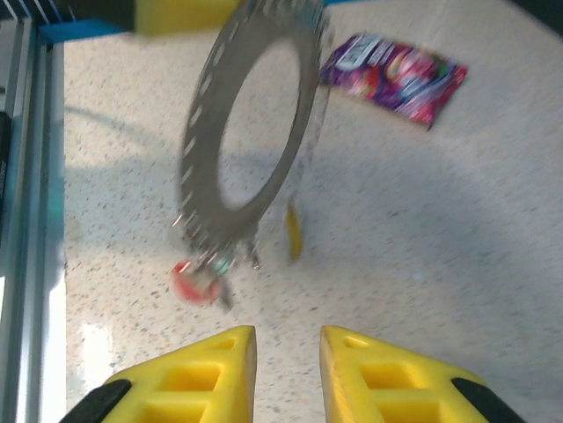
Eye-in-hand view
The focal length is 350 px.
Let me know the depth of the point at (294, 233).
12.3 inches

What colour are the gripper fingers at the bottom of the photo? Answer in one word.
Yellow

need distance the surface at (40, 299) to the point at (294, 233)
8.5 inches

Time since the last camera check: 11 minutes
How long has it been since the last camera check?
It has been 11 minutes since the last camera check.

Does the surface at (508, 400) fall at a range of less than 4 inches from the camera? (yes/no)
no

Give me the range from the camera to the surface at (405, 205).
13.2 inches

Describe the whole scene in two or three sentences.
A flat grey ring with a notched edge appears above a pale speckled surface, with small colourful items near its lower end. A shiny purple packet lies on the surface behind it. Two yellow gripper fingers reach in from the bottom, and a metal rail runs along the left side.

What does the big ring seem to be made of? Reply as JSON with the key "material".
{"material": "metal"}

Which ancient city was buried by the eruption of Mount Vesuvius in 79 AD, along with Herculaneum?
Pompeii was buried by that eruption.

